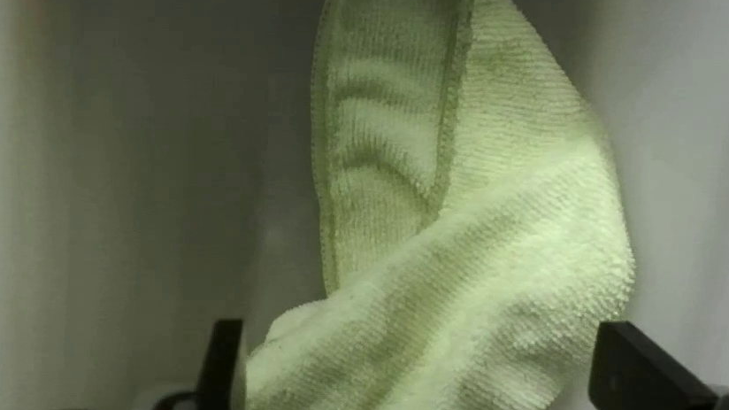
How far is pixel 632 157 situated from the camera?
20.7cm

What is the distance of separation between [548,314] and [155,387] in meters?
0.166

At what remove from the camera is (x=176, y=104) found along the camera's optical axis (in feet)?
0.816

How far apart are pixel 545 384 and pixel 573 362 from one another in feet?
0.042

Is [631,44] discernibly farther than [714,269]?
Yes

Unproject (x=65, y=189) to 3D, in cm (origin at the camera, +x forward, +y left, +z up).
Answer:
(25.1, 12.0, 0.7)

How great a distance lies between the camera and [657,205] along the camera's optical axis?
0.193 meters

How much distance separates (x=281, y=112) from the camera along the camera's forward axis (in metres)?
0.249

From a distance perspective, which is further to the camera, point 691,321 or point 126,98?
point 126,98

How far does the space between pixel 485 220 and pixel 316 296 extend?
79 millimetres

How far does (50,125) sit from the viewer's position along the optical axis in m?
0.246

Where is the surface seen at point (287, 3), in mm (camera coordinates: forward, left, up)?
(242, 29, 74)

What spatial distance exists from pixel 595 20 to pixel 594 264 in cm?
8.3

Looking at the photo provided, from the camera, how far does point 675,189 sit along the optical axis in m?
0.188

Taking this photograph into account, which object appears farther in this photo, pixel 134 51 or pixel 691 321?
pixel 134 51

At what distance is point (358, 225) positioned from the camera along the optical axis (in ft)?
0.810

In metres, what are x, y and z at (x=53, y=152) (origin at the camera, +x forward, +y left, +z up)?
(0.247, 0.122, 0.021)

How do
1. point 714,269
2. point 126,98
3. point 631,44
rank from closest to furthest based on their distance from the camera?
point 714,269
point 631,44
point 126,98

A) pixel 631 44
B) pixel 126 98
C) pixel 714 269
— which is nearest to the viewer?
pixel 714 269

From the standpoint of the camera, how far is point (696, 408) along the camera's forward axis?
0.419ft

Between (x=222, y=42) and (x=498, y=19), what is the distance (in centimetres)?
9.9

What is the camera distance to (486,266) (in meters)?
0.219

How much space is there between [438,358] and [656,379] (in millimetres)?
89
